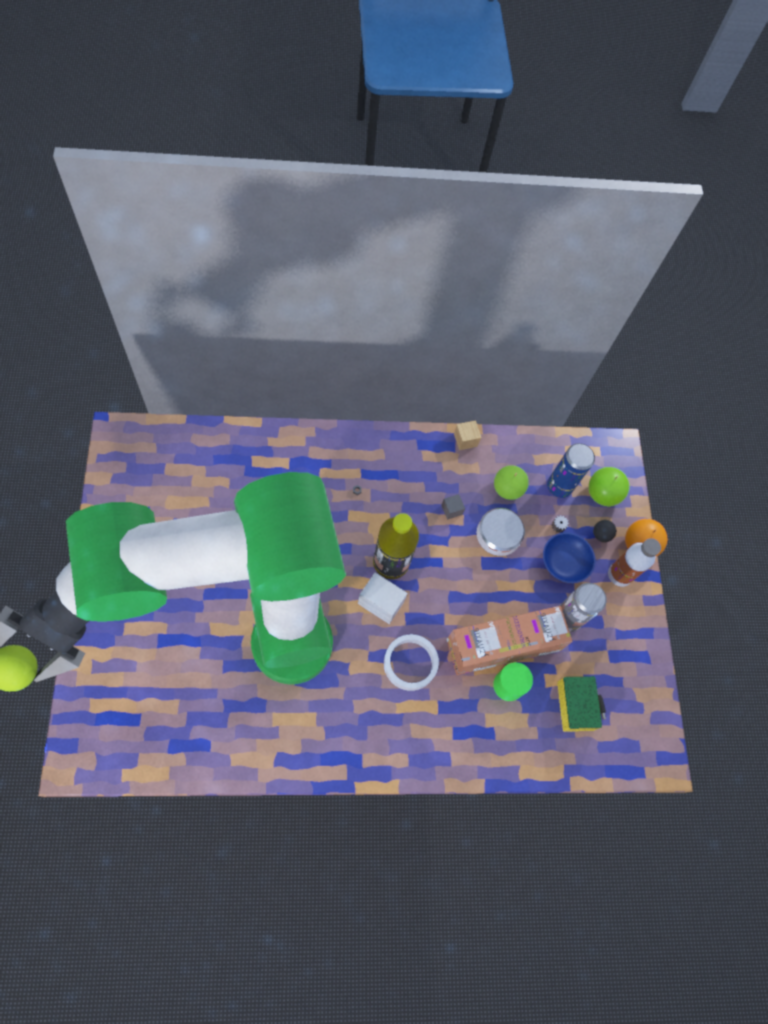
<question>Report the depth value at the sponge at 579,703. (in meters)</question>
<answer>1.35 m.</answer>
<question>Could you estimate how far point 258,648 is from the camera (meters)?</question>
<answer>1.35 m.</answer>
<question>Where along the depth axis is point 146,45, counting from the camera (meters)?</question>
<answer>2.94 m.</answer>
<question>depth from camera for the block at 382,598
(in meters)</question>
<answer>1.37 m.</answer>
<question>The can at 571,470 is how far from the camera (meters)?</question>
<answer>1.44 m.</answer>
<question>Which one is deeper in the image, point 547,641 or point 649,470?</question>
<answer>Point 649,470.</answer>
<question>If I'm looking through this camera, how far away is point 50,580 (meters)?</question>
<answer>2.15 m.</answer>
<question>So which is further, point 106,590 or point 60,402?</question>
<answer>Point 60,402.</answer>
